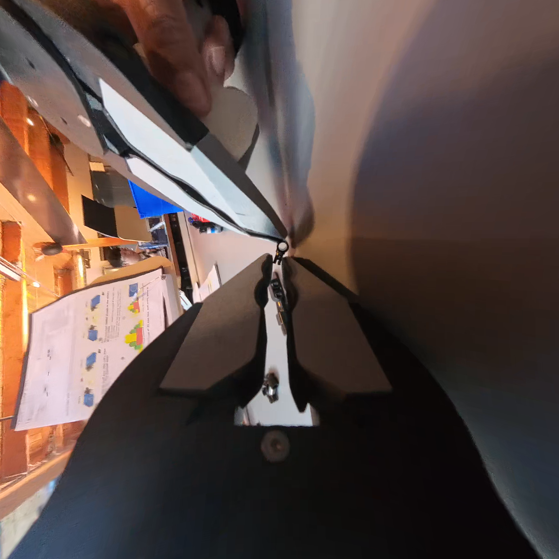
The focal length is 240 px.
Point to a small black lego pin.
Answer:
(280,254)

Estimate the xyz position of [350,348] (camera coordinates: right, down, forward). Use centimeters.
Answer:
(2.3, 2.2, 7.6)

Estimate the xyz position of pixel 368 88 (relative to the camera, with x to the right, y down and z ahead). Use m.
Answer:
(0.031, -0.065, 0.082)

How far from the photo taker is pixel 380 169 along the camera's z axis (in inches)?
3.29

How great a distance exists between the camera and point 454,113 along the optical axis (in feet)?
0.202

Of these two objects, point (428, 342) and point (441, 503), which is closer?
point (441, 503)

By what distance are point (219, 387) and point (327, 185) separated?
93 millimetres

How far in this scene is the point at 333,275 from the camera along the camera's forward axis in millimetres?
116

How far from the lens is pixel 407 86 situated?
0.071 meters

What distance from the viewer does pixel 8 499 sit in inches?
111.26

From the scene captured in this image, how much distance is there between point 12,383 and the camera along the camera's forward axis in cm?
390.1

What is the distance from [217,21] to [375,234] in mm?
147

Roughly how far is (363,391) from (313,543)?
3.4 cm

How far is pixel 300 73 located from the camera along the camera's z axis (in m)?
0.114

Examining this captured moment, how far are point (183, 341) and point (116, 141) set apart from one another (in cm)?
12.3

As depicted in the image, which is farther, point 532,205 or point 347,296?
point 347,296

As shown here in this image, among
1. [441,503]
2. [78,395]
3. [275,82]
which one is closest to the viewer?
[441,503]

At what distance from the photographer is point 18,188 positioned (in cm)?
418.7
